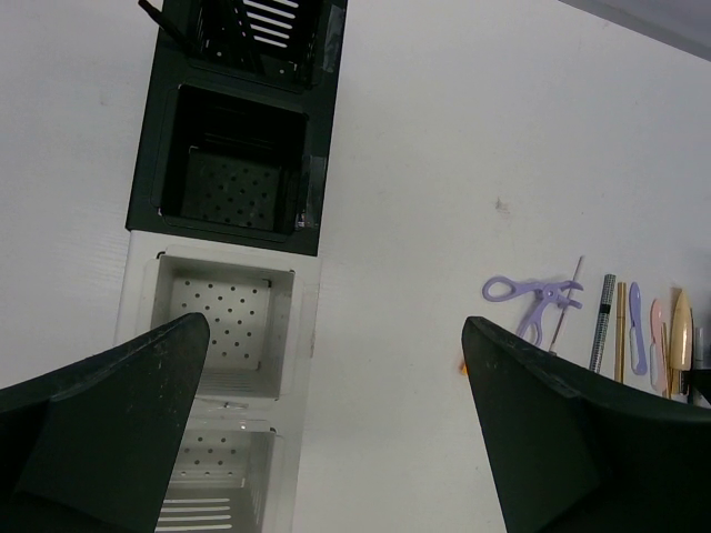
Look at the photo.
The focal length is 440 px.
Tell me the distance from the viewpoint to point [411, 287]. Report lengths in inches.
16.4 in
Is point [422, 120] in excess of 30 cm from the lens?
yes
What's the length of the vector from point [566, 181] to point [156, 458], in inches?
19.3 in
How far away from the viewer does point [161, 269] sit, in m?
0.238 m
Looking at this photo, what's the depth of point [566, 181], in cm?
47.8 cm
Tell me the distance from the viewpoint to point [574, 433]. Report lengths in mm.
76 mm
